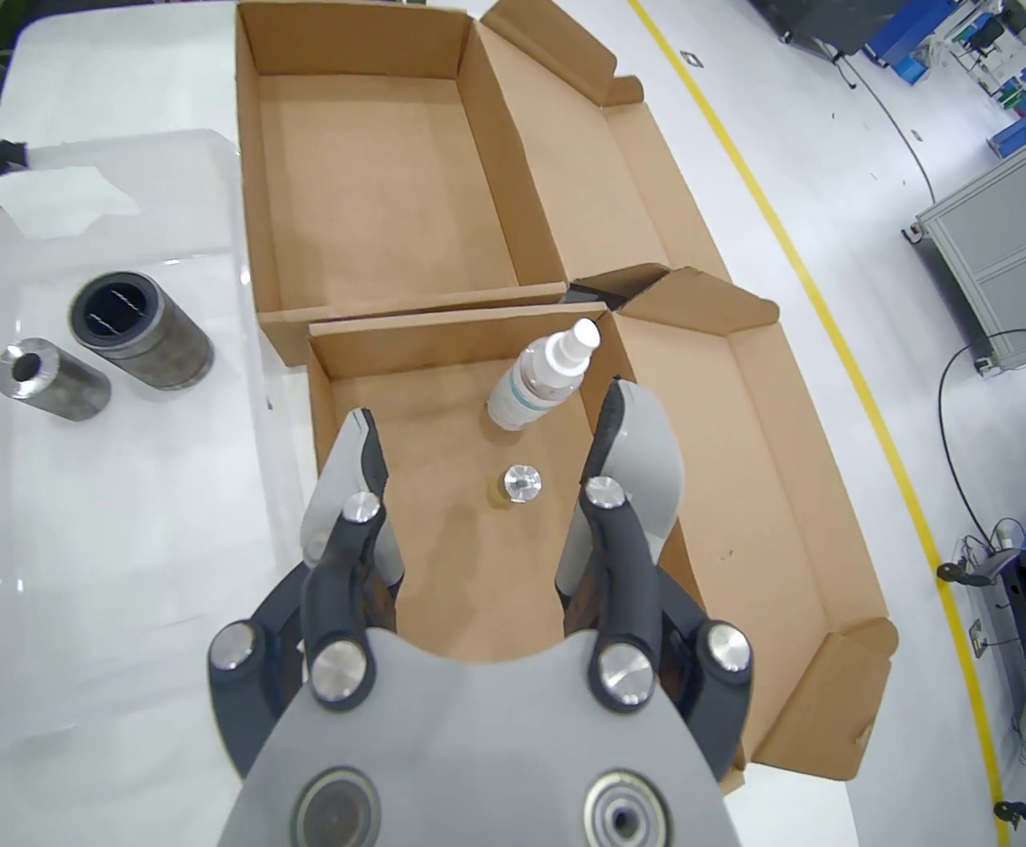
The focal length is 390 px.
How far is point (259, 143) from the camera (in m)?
0.320
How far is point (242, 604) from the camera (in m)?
0.242
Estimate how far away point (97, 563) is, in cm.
22.7
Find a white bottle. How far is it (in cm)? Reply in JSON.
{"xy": [554, 362], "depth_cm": 20.9}
